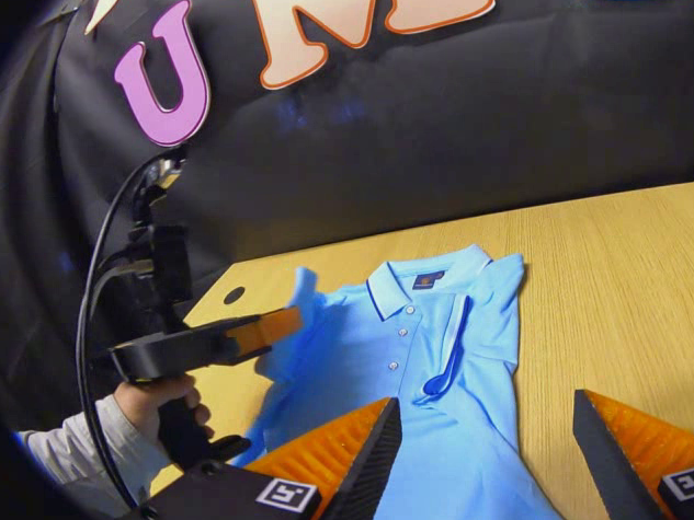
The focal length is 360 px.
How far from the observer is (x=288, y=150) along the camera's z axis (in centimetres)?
54.8

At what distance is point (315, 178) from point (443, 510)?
0.529 metres

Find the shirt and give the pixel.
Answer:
(439, 441)

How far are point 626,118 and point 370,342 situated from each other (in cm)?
47.0

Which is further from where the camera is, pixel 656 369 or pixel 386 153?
pixel 386 153

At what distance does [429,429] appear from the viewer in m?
0.258

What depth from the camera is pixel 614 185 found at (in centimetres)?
39.1

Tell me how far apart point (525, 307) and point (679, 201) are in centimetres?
29.9

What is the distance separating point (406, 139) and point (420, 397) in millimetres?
381

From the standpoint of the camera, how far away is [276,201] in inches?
24.50

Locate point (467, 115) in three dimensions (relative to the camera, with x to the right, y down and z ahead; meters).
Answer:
(0.147, -0.222, 0.412)

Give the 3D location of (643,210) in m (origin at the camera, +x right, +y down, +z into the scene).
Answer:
(0.382, -0.077, 0.335)

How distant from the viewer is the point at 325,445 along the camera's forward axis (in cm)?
11.1

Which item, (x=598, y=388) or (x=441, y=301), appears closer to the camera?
(x=598, y=388)

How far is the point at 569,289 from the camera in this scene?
305 mm

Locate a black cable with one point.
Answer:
(81, 326)

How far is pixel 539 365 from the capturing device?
0.839ft

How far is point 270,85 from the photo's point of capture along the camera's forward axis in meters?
0.476

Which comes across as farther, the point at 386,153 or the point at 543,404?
the point at 386,153
